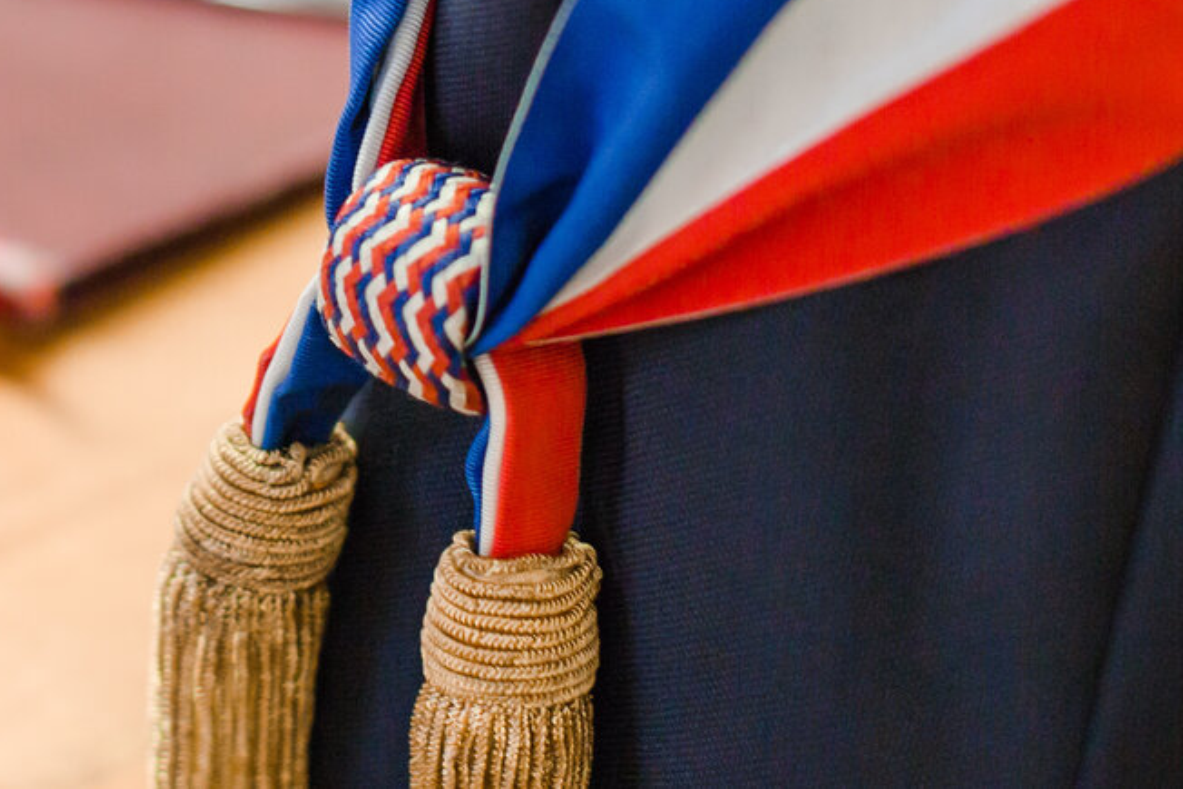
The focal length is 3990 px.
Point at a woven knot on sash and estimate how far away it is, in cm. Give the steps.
Pixel: (412, 276)
Edges: (412, 160), (412, 394)
Span in pixels = 394 − 160 = 234 px
True span ≈ 3.7 cm
Distance = focal length × true span / span in pixels = 3990 × 3.7 / 234 = 63.1 cm
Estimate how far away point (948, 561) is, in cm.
64.7
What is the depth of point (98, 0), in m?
0.919
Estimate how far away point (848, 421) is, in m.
0.642
